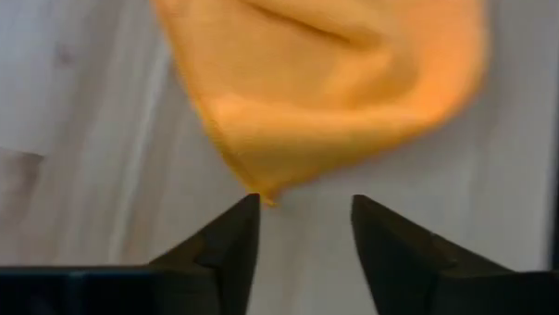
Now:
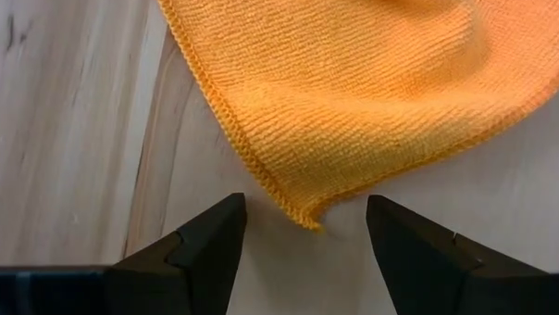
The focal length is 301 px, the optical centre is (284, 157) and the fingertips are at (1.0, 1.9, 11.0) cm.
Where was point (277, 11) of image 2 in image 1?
[251, 44]
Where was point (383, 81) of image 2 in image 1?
[332, 97]
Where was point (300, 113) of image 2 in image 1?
[266, 120]
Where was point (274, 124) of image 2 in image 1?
[246, 128]
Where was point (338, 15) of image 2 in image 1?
[296, 49]
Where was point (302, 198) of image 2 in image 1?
[265, 182]
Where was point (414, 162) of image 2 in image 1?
[352, 158]
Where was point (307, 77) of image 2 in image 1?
[272, 93]
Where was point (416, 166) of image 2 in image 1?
[353, 161]
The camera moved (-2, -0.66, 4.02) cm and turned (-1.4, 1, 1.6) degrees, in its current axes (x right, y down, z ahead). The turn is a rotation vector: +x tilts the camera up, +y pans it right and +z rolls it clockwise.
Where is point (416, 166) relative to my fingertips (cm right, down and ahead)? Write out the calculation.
Same point in image 1: (353, 161)
Lens distortion: small
Corrected for the turn = (353, 161) rotated by (1.4, -1, -1.6) degrees = (347, 152)
Parallax in x = 347 - 416 = -69 px
Pixels from centre = 347 - 284 = 63 px
Depth = (focal length * move right - pixels from centre * move ahead) / parallax = (301 * (-2) - 63 * 4.02) / (-69) = (-602 - 253.26) / (-69) = -855.26 / (-69) = 12.4 cm
Right of the camera = (x - centre x) * depth / focal length = (416 - 284) * 12.4 / 301 = 5.4 cm
Down from the camera = (y - centre y) * depth / focal length = (166 - 157) * 12.4 / 301 = 0.4 cm
From the fingertips = (right, down, depth) - fingertips = (5.4, 0.4, 12.4) - (1.0, 1.9, 11.0) = (4.4, -1.5, 1.4) cm
Would closing now pinch that exact spot? no
